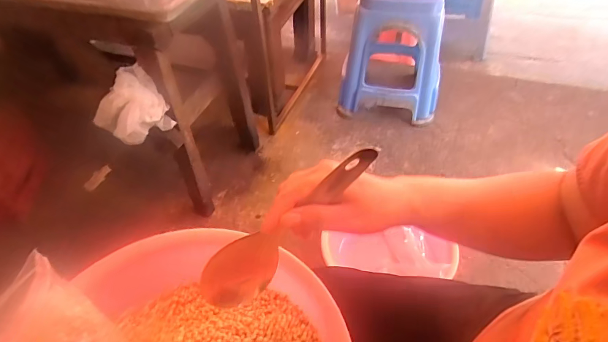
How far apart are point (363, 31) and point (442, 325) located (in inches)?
40.20

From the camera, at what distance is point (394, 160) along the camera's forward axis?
142.0 centimetres

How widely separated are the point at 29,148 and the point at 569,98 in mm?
1945

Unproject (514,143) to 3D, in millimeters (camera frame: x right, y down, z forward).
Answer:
(729, -97, 1326)

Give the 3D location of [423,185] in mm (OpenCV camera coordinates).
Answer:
(110, 13, 355)

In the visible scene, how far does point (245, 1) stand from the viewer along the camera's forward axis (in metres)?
1.18

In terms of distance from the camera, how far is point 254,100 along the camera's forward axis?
1.54m

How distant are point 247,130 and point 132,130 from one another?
0.60m

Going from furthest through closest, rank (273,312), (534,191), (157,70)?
(157,70) > (273,312) > (534,191)

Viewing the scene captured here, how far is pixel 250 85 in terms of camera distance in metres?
1.47

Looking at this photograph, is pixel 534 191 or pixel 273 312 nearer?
pixel 534 191

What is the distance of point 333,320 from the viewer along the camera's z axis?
0.38 metres

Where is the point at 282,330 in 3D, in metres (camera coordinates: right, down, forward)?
(-0.022, 0.166, 0.399)

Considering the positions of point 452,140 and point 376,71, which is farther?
point 376,71

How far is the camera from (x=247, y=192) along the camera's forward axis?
4.020 ft

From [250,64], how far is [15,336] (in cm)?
118.6

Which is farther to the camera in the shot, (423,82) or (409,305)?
(423,82)

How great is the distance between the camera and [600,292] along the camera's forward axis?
0.743ft

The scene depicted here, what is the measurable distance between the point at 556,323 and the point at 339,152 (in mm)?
1155

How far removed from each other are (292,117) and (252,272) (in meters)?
1.16

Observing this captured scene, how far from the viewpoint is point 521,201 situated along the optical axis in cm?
35.9

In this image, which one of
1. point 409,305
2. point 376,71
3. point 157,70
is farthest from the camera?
point 376,71

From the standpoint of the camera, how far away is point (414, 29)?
1188mm
